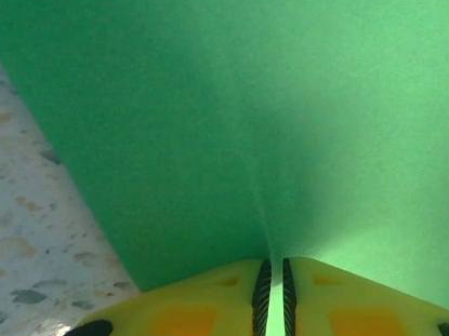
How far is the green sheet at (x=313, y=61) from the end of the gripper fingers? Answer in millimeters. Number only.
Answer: 49
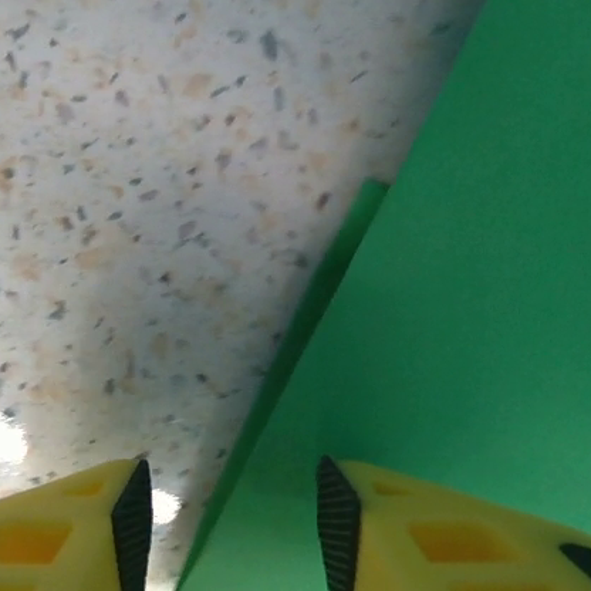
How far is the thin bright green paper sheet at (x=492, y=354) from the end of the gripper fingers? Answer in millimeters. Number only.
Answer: 52
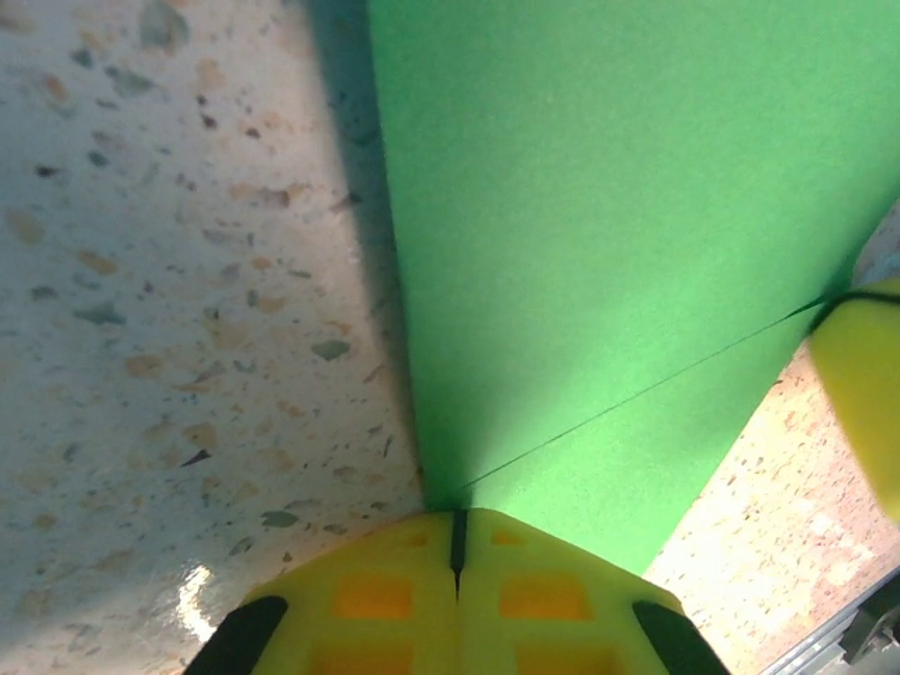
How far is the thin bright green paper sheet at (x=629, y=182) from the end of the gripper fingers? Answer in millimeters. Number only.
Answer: 63
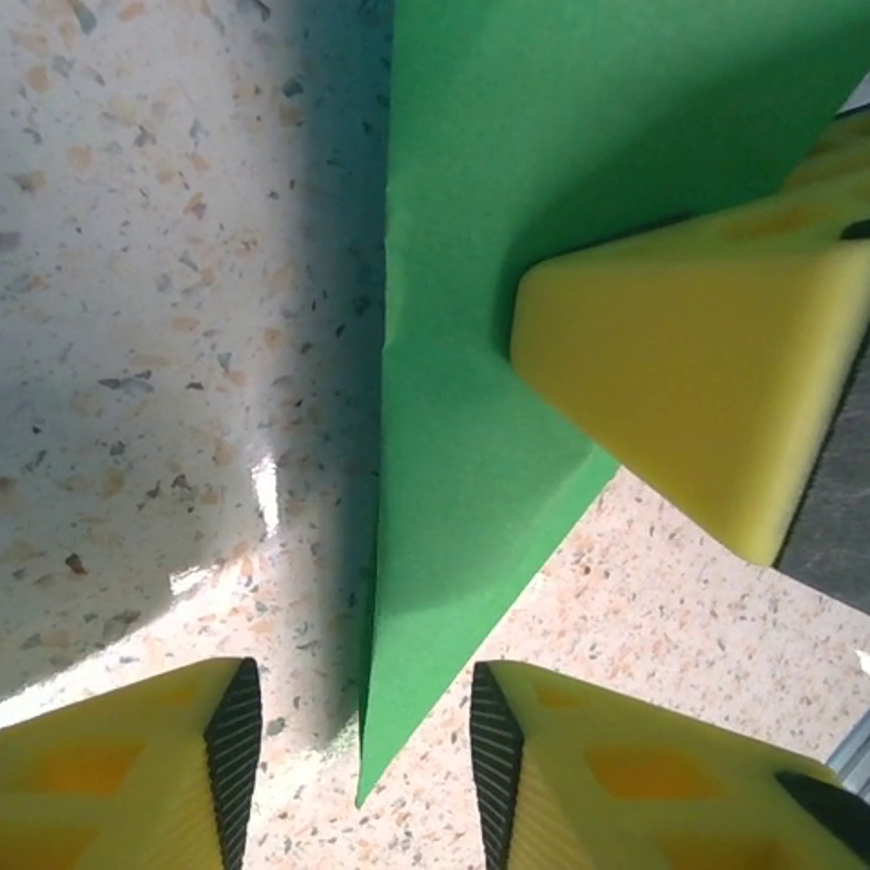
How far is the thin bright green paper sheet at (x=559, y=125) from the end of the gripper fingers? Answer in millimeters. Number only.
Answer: 76
